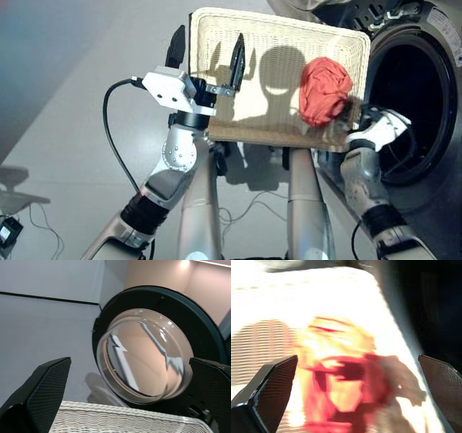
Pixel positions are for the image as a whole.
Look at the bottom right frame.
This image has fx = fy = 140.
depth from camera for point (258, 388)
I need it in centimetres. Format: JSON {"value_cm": 5.9}
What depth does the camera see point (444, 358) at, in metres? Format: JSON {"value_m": 0.197}
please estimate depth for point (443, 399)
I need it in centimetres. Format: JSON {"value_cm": 8.2}
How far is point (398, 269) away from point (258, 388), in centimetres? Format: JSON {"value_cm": 18.0}
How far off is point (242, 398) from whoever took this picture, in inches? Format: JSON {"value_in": 2.1}
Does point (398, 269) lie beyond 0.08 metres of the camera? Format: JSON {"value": true}
